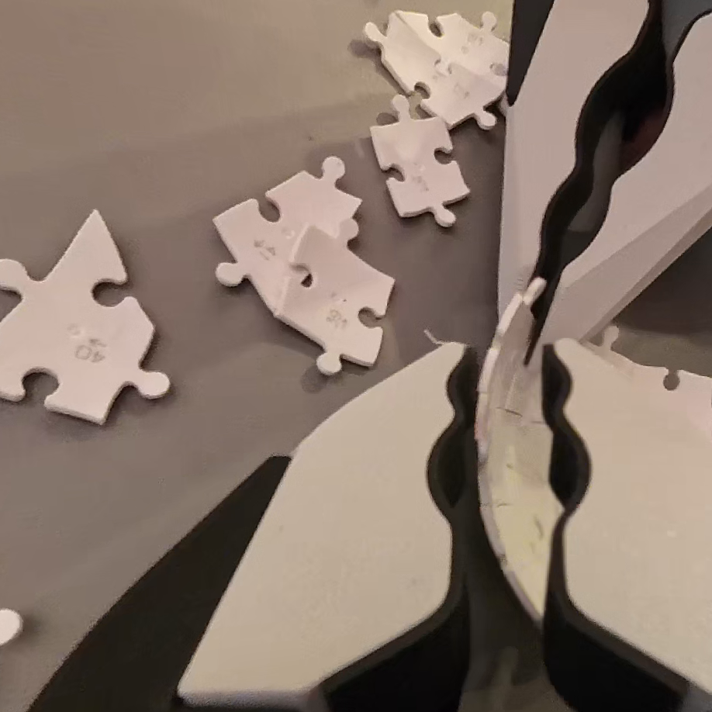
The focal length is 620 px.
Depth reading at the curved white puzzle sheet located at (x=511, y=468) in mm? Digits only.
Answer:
145
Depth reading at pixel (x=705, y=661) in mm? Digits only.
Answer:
56
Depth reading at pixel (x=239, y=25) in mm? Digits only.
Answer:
183
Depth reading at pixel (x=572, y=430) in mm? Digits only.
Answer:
93
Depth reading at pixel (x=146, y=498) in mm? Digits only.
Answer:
136
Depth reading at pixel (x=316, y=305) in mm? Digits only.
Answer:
160
